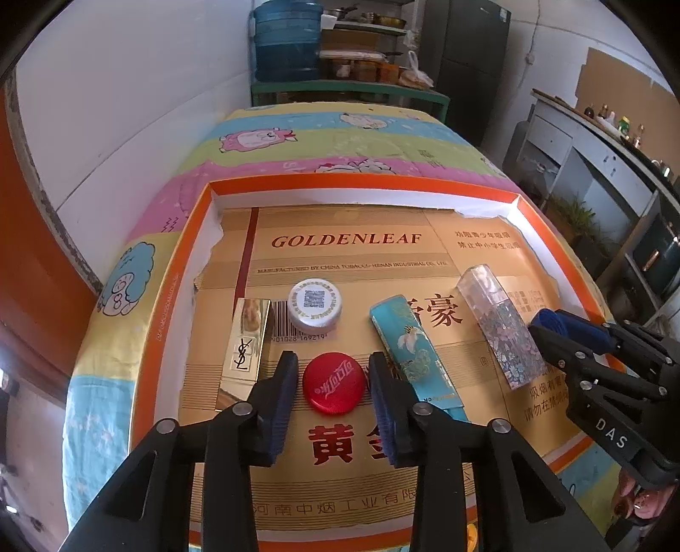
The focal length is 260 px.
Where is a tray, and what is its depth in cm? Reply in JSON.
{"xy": [361, 183], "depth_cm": 20.0}
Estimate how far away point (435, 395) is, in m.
0.110
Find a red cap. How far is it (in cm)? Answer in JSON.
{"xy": [334, 383], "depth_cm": 11.2}
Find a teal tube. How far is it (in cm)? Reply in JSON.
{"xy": [410, 354], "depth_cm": 12.3}
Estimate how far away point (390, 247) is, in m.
0.186
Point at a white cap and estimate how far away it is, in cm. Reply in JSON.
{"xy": [314, 303], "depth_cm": 13.6}
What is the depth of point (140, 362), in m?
0.090
